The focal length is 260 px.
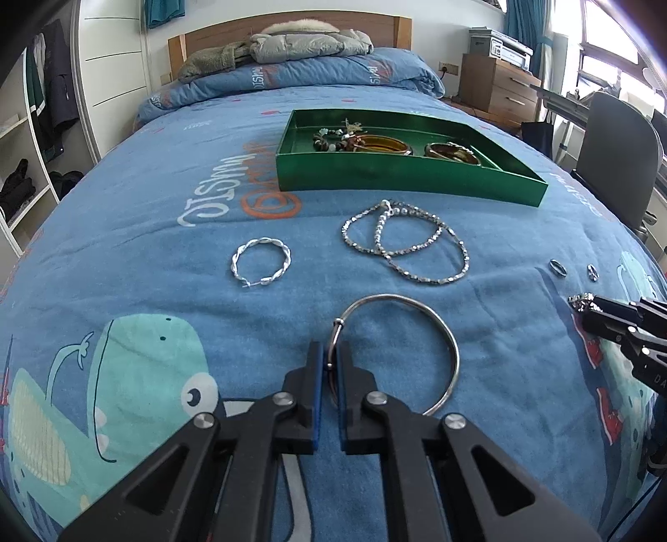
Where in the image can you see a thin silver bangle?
(457, 355)

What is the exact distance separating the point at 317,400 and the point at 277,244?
4.64 inches

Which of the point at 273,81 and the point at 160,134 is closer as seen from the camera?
the point at 160,134

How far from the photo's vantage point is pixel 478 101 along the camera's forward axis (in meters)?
1.23

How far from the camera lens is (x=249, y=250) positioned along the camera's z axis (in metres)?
0.17

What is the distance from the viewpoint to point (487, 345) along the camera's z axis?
0.12 metres

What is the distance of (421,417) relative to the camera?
0.07m

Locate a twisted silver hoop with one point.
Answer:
(261,263)

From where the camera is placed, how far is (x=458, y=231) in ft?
0.58

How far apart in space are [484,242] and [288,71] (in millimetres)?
1200

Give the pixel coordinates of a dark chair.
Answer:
(617, 142)

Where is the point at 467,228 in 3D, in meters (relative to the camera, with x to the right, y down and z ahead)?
(0.109, -0.042, 0.181)

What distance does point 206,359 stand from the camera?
12.0cm

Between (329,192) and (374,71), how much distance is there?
119.0cm

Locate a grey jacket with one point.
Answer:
[309,44]

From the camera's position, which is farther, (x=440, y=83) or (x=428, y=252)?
(x=440, y=83)

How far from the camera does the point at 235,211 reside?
19.5 cm

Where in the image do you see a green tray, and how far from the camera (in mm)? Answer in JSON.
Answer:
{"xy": [400, 184], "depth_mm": 211}

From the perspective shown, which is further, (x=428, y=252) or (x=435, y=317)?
(x=428, y=252)

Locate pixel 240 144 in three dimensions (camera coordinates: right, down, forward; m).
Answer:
(-0.131, -0.199, 0.320)

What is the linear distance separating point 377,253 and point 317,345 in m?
0.08

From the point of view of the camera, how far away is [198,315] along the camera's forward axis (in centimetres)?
13.6
